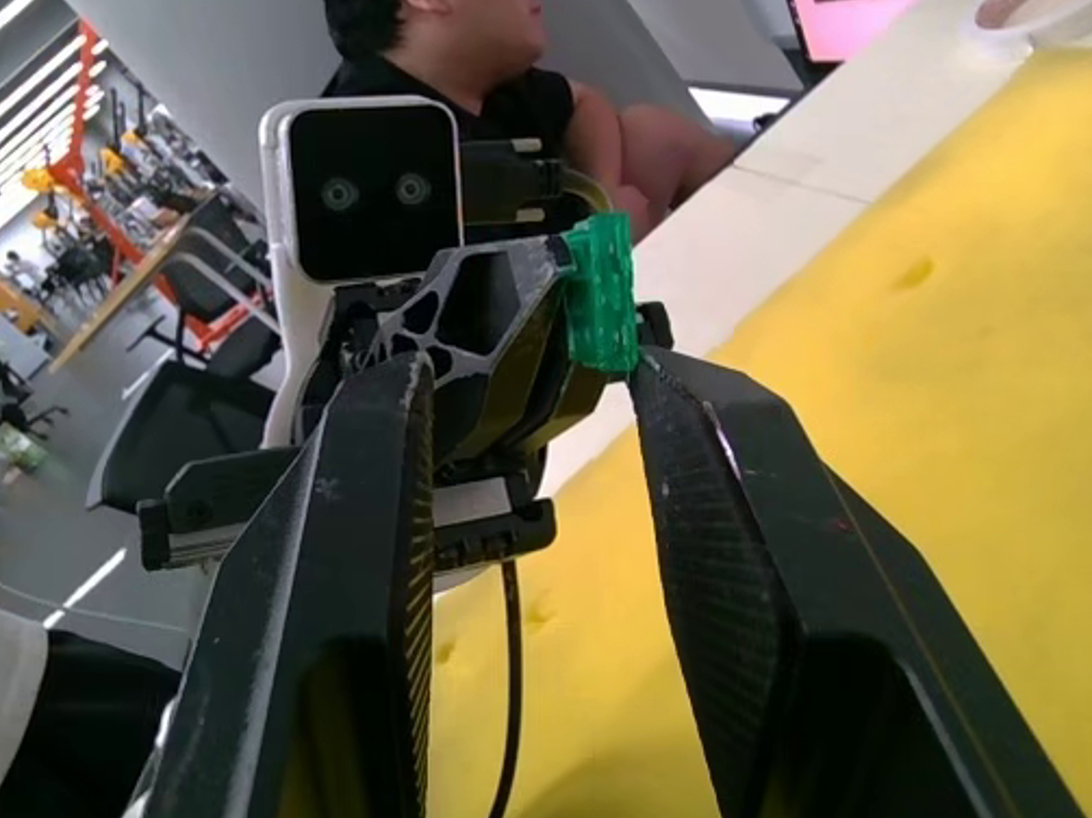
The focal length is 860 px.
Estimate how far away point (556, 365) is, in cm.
11.2
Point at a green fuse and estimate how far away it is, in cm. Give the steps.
Pixel: (602, 324)
Edge pixels: (599, 213), (604, 372)
Span in the image = √((604 − 599)² + (372 − 213)²) = 159 px
Real span ≈ 1.9 cm
Depth = focal length × real span ÷ span in the image = 860 × 1.9 ÷ 159 = 10.3 cm
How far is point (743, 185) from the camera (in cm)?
65.6
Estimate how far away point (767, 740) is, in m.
0.06
